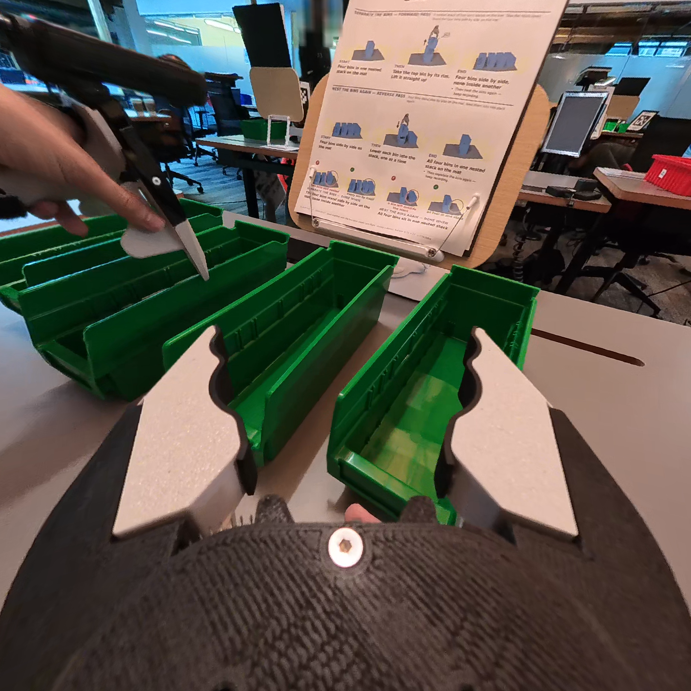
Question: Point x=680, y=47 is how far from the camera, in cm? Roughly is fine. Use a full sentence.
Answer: Point x=680, y=47 sits 418 cm from the camera.

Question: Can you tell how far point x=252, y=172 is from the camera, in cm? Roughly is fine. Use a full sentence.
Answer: Measured from the camera, point x=252, y=172 is 233 cm away.

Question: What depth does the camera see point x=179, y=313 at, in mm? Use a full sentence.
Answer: From the viewpoint of this photo, point x=179, y=313 is 308 mm away.

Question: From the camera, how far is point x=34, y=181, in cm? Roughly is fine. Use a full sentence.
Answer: From the lens, point x=34, y=181 is about 22 cm away.

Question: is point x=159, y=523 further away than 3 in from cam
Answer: No.

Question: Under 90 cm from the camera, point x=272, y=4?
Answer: No.

